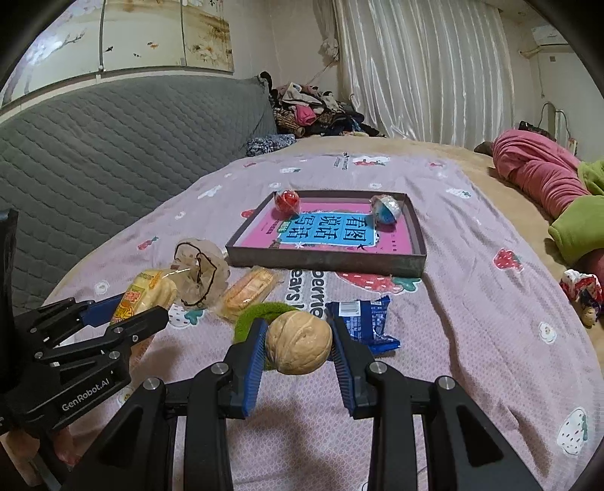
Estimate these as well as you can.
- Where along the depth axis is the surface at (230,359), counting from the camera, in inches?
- 3.2 inches.
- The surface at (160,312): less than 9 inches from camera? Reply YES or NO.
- YES
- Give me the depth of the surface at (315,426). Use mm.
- Approximately 148 millimetres.
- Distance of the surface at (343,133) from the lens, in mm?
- 1660 millimetres or so.
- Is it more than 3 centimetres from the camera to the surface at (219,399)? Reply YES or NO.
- YES
